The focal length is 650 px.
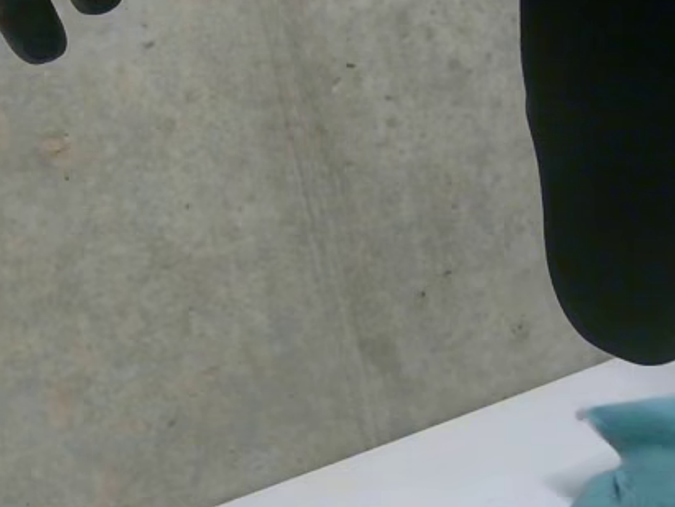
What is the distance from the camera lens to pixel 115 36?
2.066ft

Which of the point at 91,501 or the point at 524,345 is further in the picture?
the point at 524,345

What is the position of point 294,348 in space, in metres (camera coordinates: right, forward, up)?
(-0.047, 0.713, -0.104)

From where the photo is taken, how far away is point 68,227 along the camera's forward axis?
0.630 meters

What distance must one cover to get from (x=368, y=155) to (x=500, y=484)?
1.197 ft

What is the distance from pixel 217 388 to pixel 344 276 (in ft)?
0.599

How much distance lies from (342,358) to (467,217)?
220mm

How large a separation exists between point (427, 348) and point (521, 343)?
0.406 ft

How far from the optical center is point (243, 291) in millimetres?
690

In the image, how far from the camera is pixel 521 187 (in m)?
0.787

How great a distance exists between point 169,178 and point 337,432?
33.7cm

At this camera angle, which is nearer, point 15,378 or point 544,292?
point 15,378

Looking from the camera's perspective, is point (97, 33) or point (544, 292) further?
point (544, 292)

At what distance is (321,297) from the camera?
0.718m

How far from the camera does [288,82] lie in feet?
2.260

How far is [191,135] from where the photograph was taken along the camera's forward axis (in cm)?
66.1

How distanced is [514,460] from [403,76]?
429mm

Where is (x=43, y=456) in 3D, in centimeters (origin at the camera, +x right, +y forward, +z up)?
(-29.5, 64.0, -20.5)

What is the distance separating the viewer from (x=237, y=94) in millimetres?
672

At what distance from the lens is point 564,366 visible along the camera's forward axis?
0.822 metres

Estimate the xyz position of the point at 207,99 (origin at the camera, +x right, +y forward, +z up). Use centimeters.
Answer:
(-13.6, 66.3, 16.3)
